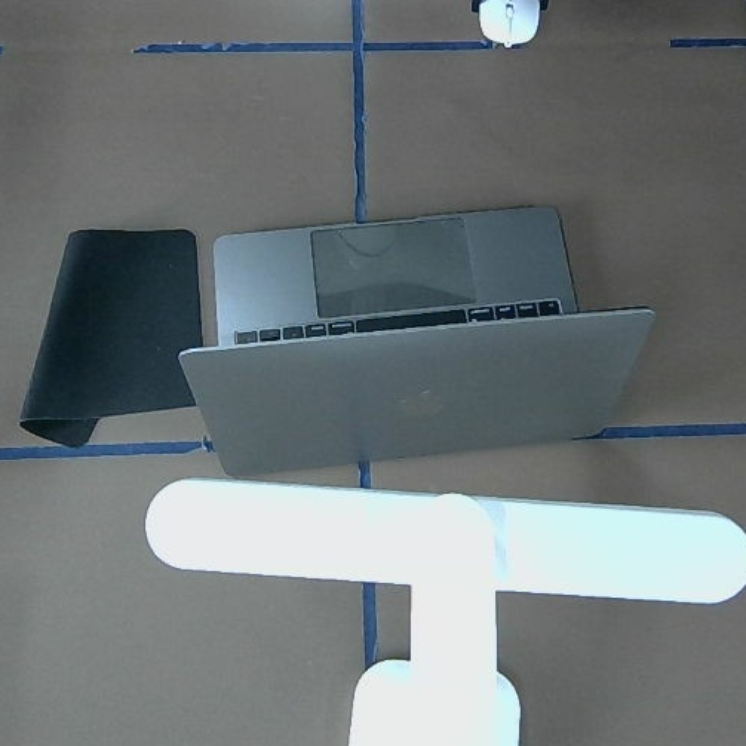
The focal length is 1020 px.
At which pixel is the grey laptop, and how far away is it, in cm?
(401, 343), 65.2 cm
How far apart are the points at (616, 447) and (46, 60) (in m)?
0.638
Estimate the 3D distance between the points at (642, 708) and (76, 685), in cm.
41.8
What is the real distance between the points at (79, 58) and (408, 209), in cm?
35.2
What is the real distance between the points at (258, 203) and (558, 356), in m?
0.359
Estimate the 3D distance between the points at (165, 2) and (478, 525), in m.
0.744
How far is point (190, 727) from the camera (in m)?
0.741
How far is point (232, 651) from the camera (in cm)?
76.5
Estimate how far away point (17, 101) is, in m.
0.957
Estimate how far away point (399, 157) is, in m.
0.949
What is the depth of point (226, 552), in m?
0.461
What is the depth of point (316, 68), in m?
0.982
